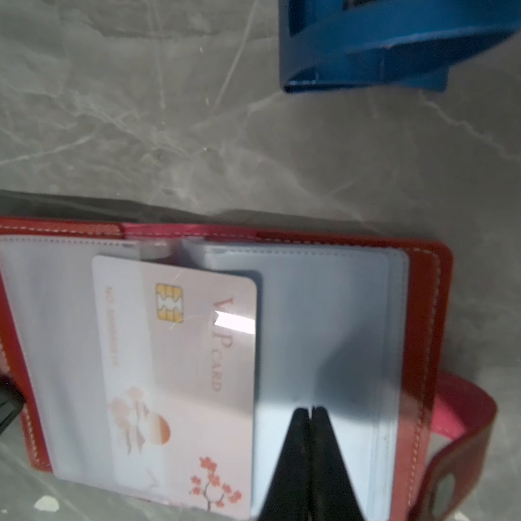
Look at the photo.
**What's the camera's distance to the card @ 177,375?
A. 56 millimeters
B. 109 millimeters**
B.

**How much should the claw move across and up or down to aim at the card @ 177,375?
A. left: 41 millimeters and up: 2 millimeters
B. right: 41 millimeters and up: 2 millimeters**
A.

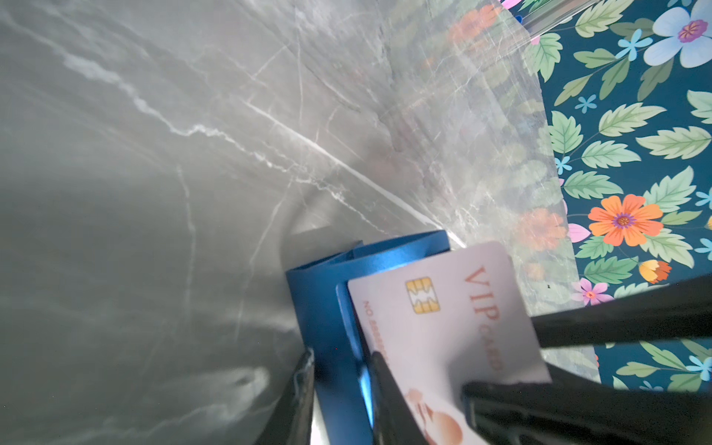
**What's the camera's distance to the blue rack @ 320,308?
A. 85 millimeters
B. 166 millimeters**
A.

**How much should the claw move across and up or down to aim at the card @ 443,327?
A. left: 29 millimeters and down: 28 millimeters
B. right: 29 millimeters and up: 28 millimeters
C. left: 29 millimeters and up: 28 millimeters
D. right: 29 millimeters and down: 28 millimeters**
B.

